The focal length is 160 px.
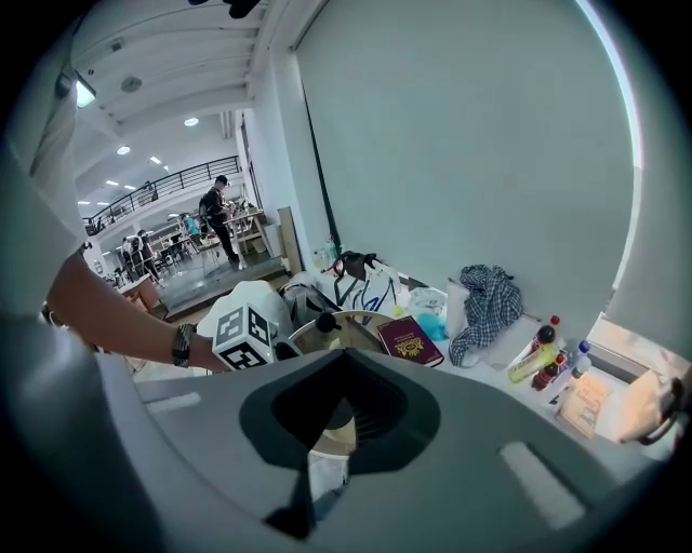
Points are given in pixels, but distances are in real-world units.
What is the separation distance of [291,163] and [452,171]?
4.056 ft

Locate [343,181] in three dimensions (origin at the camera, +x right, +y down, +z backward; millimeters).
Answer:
(-18, -642, -1091)

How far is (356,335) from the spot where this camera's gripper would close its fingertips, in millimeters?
624

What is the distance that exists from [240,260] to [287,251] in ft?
2.812

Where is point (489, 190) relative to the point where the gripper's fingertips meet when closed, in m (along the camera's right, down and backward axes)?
(0.489, -0.324, -0.304)

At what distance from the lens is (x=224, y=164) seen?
469.1 cm

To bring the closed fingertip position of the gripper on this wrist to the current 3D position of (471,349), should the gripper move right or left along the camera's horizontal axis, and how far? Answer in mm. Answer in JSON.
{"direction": "right", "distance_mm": 460}

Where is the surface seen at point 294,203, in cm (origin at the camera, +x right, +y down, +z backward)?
(-47.7, -62.9, -142.3)

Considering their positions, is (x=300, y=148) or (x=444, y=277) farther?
(x=300, y=148)

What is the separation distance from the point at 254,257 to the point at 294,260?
1.282 metres

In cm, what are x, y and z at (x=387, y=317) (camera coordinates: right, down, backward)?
(19.7, 21.8, -74.2)

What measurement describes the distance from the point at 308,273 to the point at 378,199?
45.08 inches

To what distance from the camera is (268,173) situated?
6.267 ft

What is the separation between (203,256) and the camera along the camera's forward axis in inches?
97.94

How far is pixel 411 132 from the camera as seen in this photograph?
54.3 centimetres

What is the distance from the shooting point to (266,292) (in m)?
1.137

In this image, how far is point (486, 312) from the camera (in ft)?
1.273

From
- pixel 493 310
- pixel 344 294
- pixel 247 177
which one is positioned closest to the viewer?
pixel 493 310

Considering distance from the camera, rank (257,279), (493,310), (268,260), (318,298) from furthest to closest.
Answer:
(268,260) > (257,279) > (318,298) > (493,310)

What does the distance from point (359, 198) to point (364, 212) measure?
102mm

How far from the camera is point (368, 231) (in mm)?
1080

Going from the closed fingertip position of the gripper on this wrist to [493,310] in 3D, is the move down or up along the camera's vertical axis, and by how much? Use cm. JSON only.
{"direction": "down", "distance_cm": 6.1}

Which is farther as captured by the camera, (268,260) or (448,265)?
(268,260)

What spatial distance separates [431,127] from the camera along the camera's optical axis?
46.6cm

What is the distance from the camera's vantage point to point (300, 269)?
2.022 meters

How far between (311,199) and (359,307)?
1.030 meters

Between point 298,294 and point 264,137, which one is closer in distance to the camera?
point 298,294
